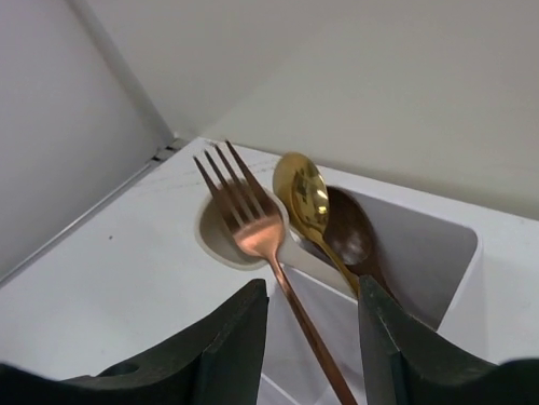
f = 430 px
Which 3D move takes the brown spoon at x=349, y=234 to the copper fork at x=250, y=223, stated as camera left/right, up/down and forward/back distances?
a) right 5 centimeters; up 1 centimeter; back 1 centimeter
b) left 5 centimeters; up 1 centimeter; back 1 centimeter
b
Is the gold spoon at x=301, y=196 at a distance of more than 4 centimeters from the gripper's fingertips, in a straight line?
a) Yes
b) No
a
